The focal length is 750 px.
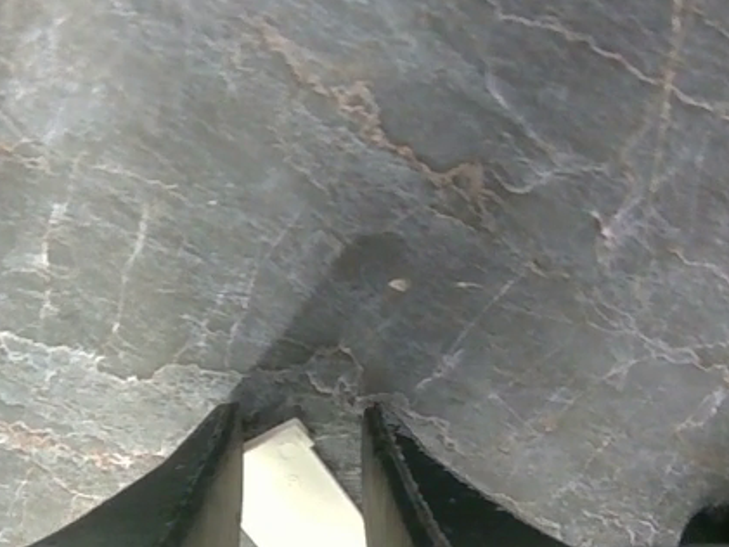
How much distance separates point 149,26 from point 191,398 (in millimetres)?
70

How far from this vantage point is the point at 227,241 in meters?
0.135

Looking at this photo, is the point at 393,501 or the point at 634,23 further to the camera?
the point at 634,23

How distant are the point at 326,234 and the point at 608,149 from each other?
5.0 cm

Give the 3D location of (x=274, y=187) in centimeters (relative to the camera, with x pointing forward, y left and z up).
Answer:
(13.1, 1.6, 1.5)

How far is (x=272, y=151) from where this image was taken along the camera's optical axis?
0.129 meters

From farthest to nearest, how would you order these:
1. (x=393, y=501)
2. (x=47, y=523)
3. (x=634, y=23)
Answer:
(x=47, y=523) > (x=634, y=23) > (x=393, y=501)

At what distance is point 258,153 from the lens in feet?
0.423

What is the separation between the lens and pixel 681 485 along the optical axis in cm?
16.2

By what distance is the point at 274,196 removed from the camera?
13.2cm

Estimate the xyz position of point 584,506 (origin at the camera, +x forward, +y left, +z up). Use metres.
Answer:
(0.163, -0.048, -0.051)

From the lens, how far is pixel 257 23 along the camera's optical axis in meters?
0.121

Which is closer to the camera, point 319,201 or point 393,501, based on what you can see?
point 393,501

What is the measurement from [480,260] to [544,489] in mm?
56

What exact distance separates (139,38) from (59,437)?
0.266ft

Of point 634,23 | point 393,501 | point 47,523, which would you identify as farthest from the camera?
point 47,523

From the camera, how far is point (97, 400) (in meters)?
0.146

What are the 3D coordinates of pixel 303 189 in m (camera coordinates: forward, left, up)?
(0.132, 0.011, 0.014)

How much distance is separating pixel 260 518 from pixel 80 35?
103 millimetres

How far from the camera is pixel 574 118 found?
0.130 m

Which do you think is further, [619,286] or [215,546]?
[619,286]

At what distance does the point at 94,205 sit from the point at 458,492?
80mm

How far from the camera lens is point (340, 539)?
16.3 cm
